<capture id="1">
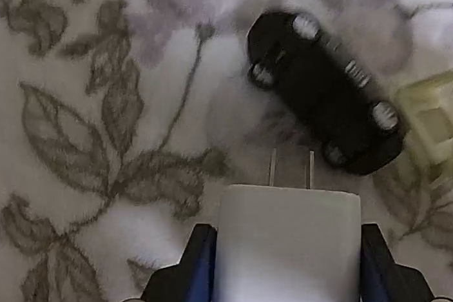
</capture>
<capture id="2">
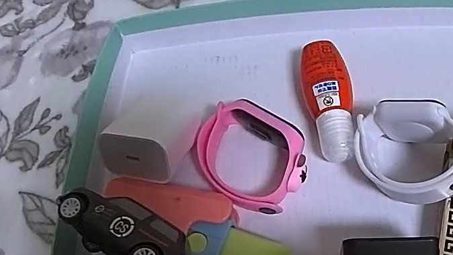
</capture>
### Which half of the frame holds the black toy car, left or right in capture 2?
Left

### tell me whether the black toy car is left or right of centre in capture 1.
Right

